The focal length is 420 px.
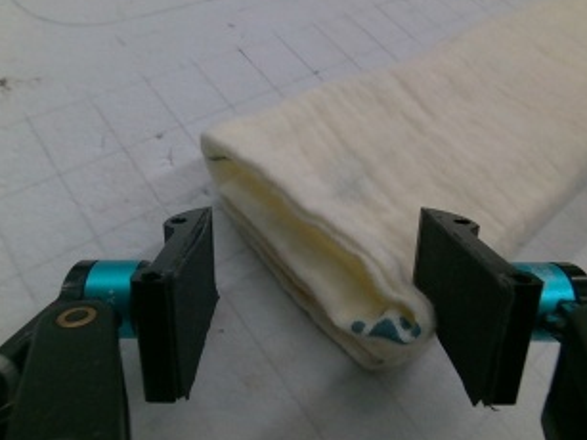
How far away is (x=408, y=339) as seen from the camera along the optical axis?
85mm

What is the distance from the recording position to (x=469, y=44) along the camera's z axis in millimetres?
186

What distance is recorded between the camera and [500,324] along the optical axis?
2.66 inches

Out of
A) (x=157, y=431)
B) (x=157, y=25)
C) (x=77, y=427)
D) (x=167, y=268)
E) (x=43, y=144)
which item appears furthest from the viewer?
(x=157, y=25)

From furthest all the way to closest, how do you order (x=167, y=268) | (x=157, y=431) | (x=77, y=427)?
(x=157, y=431) > (x=167, y=268) > (x=77, y=427)

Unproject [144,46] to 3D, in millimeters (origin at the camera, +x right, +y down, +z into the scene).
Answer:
(-55, -64, 150)

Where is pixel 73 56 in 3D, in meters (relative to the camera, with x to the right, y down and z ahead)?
(-0.077, -0.057, 0.140)

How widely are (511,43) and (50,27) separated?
191mm

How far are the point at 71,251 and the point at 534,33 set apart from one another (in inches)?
8.42

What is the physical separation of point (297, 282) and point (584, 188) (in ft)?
0.431

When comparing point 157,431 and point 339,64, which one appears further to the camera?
point 339,64

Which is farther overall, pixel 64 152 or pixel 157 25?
pixel 157 25

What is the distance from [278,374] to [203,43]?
12.5 centimetres

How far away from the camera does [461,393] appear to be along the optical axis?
110 mm

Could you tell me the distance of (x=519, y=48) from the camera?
18.7cm

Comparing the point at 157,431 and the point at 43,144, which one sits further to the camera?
the point at 43,144

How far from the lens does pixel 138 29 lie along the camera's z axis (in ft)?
0.505

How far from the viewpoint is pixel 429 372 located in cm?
11.1

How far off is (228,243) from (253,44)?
91 millimetres

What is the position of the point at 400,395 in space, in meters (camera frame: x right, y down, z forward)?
(0.027, 0.045, 0.106)

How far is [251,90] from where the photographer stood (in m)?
0.151

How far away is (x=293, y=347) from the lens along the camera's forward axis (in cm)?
10.6

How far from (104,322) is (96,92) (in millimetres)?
99
